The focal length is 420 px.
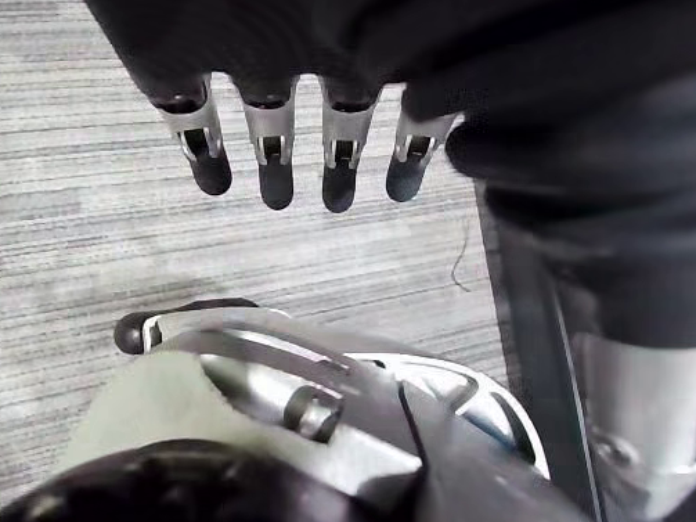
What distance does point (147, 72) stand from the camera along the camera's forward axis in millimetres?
90

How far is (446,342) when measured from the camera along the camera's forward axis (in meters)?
0.631

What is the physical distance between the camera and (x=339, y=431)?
9.1 centimetres

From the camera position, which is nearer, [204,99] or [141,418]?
[141,418]

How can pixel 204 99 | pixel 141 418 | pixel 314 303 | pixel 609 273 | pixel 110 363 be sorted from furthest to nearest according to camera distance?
pixel 314 303 → pixel 110 363 → pixel 204 99 → pixel 141 418 → pixel 609 273

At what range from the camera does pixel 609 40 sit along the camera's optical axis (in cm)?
5.2

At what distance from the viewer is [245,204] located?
571 mm

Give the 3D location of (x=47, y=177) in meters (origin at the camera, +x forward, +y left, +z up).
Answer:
(0.494, 0.359, 0.099)

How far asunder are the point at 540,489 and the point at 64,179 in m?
0.577

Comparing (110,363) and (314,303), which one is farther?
(314,303)

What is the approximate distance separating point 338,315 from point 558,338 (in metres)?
0.288

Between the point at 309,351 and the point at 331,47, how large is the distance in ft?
0.286

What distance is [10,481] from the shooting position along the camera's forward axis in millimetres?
441

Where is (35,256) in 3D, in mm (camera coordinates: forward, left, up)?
(477, 368, 5)

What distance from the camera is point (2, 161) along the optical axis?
48.1cm

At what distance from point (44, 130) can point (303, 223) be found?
0.332 meters

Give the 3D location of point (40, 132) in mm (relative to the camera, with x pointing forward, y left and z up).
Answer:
(499, 368, 153)

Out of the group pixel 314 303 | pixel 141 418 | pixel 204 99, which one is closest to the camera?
pixel 141 418

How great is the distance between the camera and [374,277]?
0.617m

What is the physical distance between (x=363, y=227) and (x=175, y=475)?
1.845ft

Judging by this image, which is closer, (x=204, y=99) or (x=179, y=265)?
(x=204, y=99)

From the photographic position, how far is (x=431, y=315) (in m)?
0.632

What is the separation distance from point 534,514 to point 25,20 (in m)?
0.694
